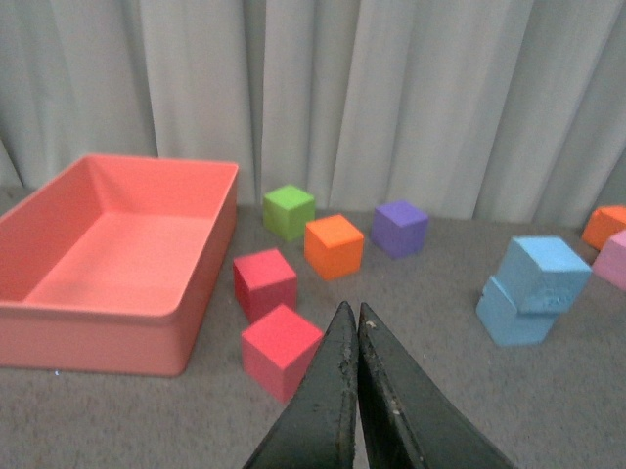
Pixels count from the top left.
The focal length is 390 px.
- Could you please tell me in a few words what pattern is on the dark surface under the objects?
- Small, light, scattered dots
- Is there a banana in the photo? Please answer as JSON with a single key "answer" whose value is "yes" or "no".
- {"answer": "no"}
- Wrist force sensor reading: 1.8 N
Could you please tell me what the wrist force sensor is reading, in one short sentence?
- The wrist force sensor is reading 1.8 N.
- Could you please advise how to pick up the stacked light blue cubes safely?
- Grip the upper cube gently by opposite sides and lift it straight up before taking the lower one.
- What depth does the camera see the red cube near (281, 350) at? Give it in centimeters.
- 36.6 cm
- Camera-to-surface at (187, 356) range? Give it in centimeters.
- 40.4 cm
